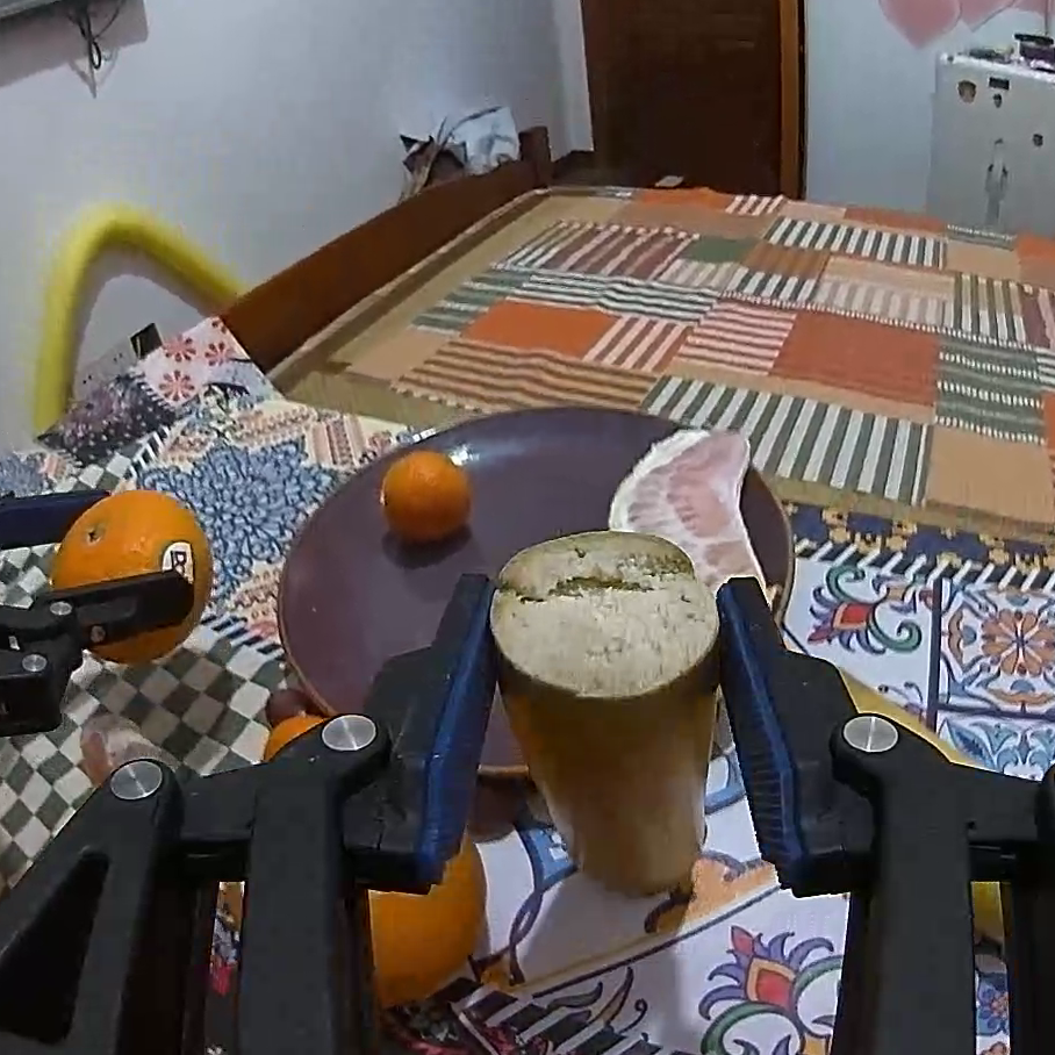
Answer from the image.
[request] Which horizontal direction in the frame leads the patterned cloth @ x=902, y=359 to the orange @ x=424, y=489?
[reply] left
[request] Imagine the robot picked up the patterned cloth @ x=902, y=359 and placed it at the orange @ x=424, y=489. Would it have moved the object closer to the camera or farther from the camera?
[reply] closer
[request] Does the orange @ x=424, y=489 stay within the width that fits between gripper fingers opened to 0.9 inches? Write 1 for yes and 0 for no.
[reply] 0
